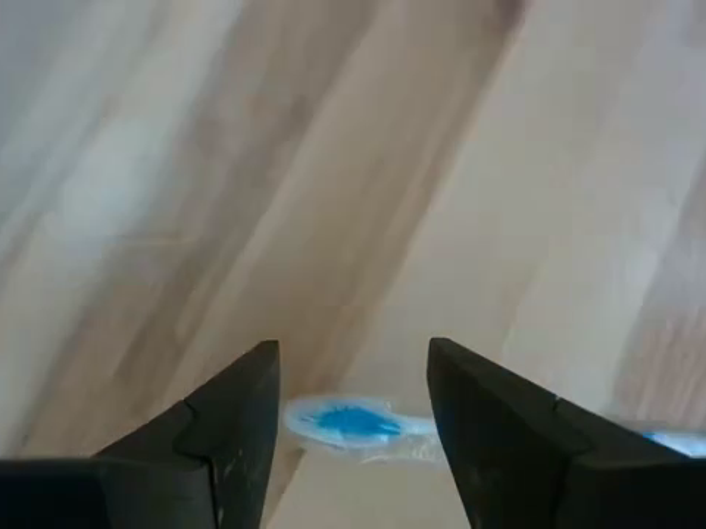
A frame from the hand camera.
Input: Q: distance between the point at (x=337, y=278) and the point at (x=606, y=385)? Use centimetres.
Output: 10.4 centimetres
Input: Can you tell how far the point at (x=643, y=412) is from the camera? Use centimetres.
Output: 17.6 centimetres
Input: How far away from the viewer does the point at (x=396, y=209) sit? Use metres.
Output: 0.148 metres
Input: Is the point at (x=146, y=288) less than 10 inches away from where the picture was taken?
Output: yes
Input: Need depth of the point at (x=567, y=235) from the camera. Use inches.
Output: 6.6 inches
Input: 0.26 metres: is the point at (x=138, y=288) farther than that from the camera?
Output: no
